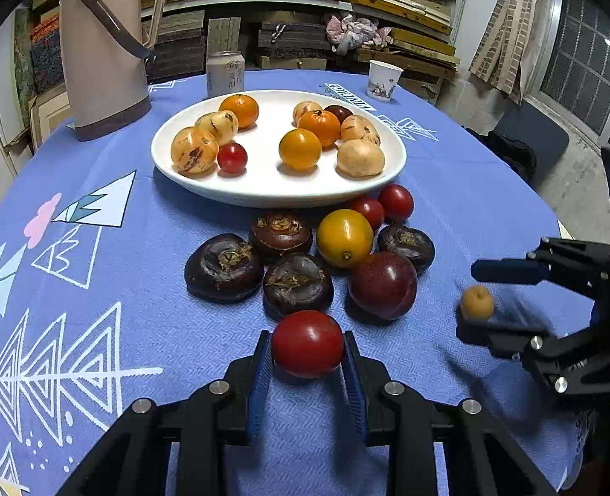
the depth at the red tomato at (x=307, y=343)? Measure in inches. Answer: 4.0 in
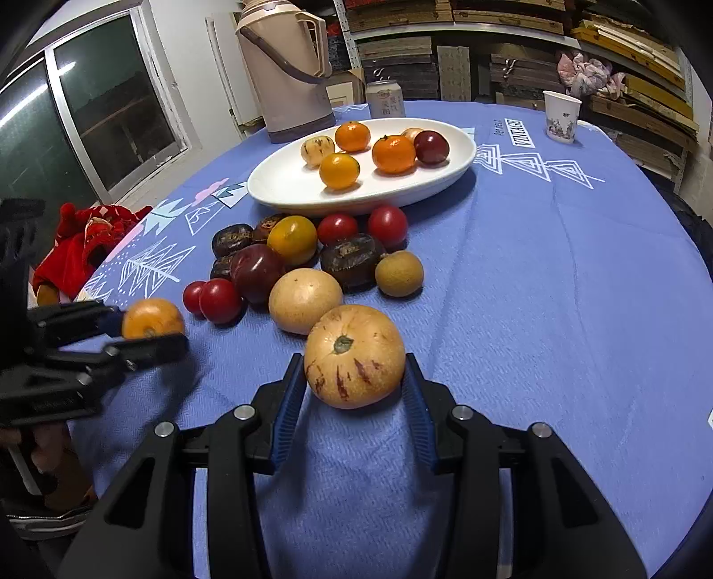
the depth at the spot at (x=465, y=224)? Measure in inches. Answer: 8.1 in
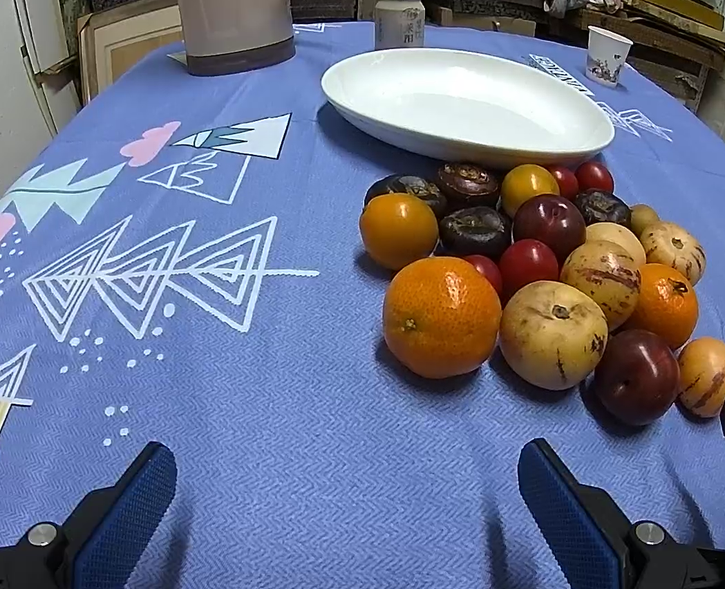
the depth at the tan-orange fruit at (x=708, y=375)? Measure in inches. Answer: 5.7 in
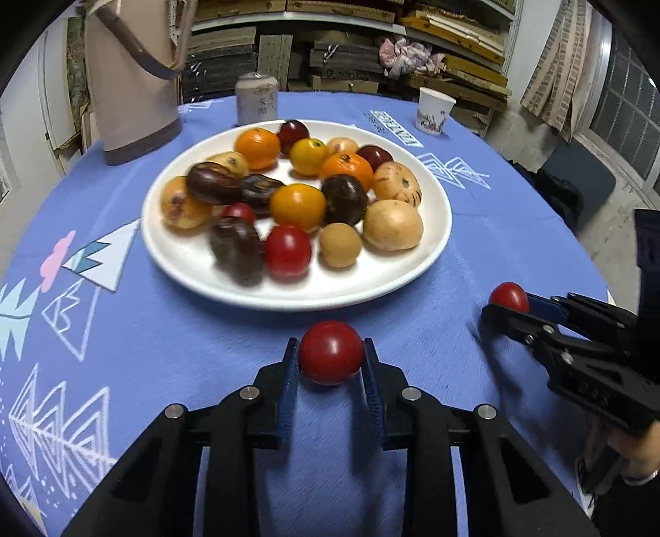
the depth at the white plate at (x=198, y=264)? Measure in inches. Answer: 6.0 in
